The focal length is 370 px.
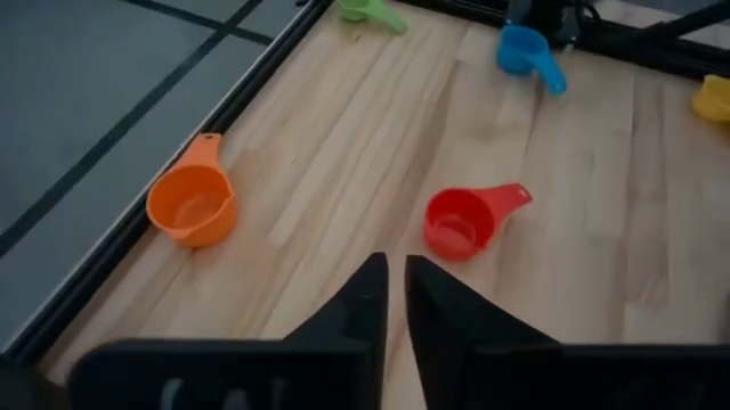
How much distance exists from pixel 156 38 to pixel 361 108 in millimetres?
1934

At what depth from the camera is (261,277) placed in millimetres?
399

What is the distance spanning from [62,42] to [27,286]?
1.358 meters

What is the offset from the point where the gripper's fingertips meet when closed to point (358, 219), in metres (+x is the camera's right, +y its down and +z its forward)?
(-0.021, -0.007, 0.332)

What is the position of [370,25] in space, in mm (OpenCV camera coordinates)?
(5, -319, 639)

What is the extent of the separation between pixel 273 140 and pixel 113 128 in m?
1.505

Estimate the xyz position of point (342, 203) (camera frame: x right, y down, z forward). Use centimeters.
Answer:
(-3.0, -0.7, 45.2)

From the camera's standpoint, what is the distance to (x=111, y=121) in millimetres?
1625

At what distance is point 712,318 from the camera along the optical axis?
0.396 meters

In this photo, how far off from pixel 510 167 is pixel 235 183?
357mm

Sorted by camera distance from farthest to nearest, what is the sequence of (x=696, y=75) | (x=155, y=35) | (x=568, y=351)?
1. (x=155, y=35)
2. (x=696, y=75)
3. (x=568, y=351)

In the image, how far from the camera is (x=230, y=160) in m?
0.478

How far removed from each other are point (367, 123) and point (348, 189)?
115mm

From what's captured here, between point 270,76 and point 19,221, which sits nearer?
point 270,76

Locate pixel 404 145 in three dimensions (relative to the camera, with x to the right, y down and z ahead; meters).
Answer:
(0.050, -0.087, 0.503)

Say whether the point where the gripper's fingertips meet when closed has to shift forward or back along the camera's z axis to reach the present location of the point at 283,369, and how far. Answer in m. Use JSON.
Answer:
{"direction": "back", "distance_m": 0.075}

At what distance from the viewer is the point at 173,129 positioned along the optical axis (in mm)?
1615

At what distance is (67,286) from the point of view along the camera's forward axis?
37.2 cm

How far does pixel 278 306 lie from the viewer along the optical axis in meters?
0.384

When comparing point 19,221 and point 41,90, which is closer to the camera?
point 19,221

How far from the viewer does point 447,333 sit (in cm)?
6.9

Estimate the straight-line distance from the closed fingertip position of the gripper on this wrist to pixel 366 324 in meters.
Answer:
0.046

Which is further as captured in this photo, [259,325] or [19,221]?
[19,221]

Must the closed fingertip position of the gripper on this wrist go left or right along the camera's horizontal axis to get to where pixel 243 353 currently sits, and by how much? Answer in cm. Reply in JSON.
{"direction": "left", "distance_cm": 2.2}

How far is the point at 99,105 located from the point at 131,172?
45.8 cm

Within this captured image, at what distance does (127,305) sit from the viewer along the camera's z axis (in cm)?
37.7

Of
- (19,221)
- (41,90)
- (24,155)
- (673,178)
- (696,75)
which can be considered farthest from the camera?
(41,90)
